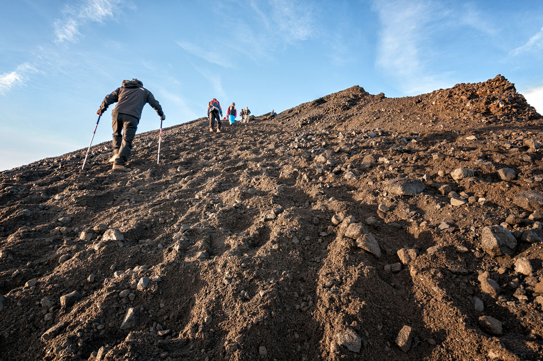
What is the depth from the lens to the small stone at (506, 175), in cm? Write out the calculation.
Opposite edges: (498, 173), (516, 173)
Physical size across the view ≈ 28.4 cm
Size in pixels = 516 - 498 = 18 px
Focal length ≈ 260 px
Depth = focal length × physical size / size in pixels = 260 × 28.4 / 18 = 410.2 cm
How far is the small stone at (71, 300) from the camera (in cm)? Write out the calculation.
Opposite edges: (60, 303), (80, 295)
Physical size across the view ≈ 24.3 cm
Size in pixels = √((80 - 60)² + (303 - 295)²) = 22 px
Depth = focal length × physical size / size in pixels = 260 × 24.3 / 22 = 287.2 cm
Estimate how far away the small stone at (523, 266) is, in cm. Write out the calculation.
Opposite edges: (514, 268), (532, 268)
Physical size across the view ≈ 19.1 cm
Size in pixels = 532 - 514 = 18 px
Depth = focal length × physical size / size in pixels = 260 × 19.1 / 18 = 275.9 cm
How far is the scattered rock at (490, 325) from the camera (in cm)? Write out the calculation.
Opposite edges: (478, 319), (502, 330)
Physical size across the view ≈ 23.0 cm
Size in pixels = √((502 - 478)² + (330 - 319)²) = 26 px
Depth = focal length × physical size / size in pixels = 260 × 23.0 / 26 = 230.0 cm
